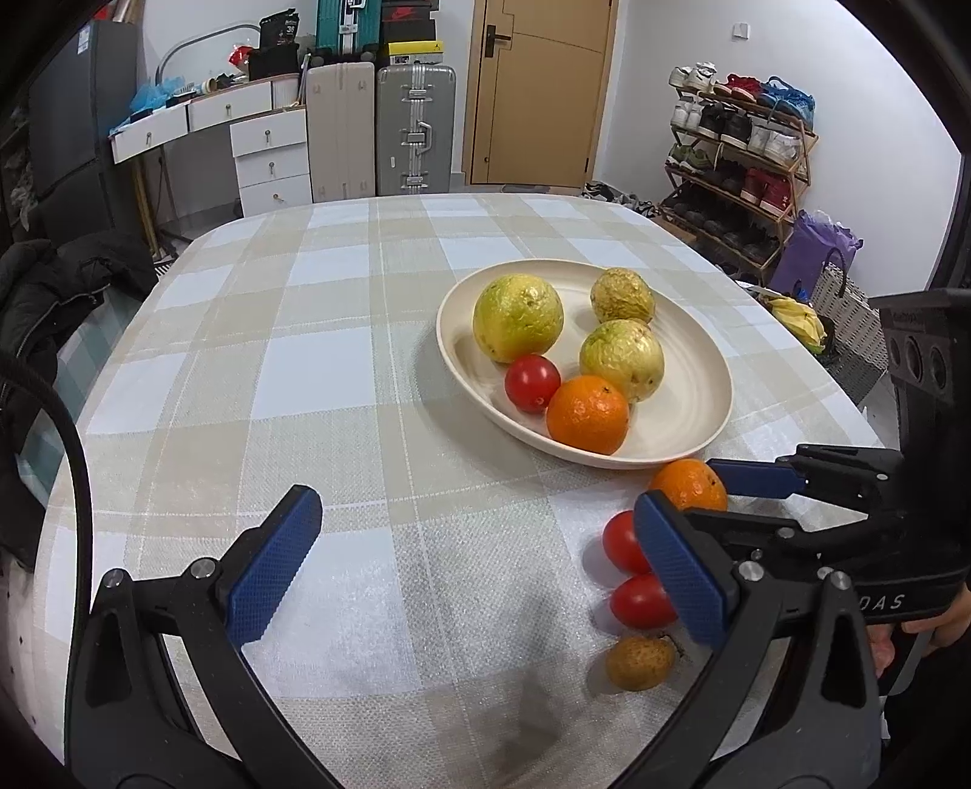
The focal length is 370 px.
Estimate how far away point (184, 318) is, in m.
0.29
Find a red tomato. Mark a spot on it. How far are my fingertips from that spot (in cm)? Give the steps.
Where the fingertips would meet: pixel (476, 479), depth: about 13.1 cm
Red tomato: pixel (532, 382), depth: about 21.8 cm
Forward = object depth - fingertip depth = 21.8 - 13.1 = 8.7 cm
Right of the fingertips: about 3.3 cm
Down from the fingertips: about -3.4 cm
Total distance = sqrt(forward^2 + right^2 + down^2) = sqrt(8.7^2 + 3.3^2 + (-3.4)^2) = 9.9 cm
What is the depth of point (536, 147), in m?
2.26
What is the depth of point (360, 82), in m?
1.20
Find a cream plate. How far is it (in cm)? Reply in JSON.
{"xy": [686, 419], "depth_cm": 23.7}
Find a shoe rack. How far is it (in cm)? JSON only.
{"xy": [740, 158], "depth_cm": 126.8}
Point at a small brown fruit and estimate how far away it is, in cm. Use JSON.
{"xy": [640, 661], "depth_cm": 11.0}
